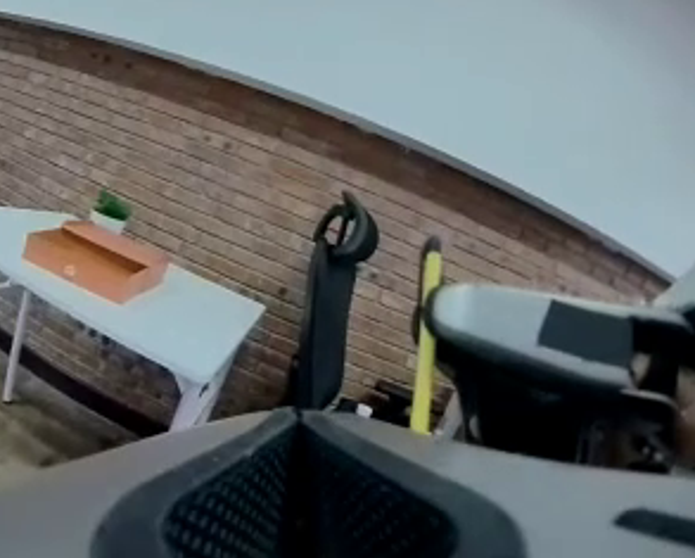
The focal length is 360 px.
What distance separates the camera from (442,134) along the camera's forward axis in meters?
1.155

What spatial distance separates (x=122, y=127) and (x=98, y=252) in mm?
772

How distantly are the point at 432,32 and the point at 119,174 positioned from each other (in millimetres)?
1309

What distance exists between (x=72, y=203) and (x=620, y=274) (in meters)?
2.351

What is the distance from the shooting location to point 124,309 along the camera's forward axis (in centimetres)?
61.0

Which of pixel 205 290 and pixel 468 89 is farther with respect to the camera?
pixel 468 89

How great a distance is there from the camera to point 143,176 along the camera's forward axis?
119.4cm

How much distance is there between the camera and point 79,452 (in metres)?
1.057

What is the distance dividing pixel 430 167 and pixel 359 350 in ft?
2.407

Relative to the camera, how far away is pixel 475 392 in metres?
0.157

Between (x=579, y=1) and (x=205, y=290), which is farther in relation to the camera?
(x=579, y=1)

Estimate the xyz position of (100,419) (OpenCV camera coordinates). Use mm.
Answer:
(-1016, 627, 1277)

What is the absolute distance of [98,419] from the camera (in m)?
1.270

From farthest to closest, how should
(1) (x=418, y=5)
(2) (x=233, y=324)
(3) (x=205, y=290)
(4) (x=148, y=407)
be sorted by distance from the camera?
(4) (x=148, y=407), (1) (x=418, y=5), (3) (x=205, y=290), (2) (x=233, y=324)

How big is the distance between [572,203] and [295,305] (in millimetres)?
1100

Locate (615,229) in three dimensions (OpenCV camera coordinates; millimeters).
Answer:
(1061, -167, 1264)

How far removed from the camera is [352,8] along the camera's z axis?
3.509 feet

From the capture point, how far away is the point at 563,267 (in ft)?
4.583

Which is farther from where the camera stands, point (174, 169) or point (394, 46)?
point (174, 169)

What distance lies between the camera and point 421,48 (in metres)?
1.112

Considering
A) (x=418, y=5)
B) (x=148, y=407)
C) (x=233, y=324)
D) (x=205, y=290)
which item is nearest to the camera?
(x=233, y=324)

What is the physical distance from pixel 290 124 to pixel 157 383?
1.159 meters

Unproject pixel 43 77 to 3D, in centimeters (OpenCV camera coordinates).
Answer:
(-133.2, -87.1, 109.1)
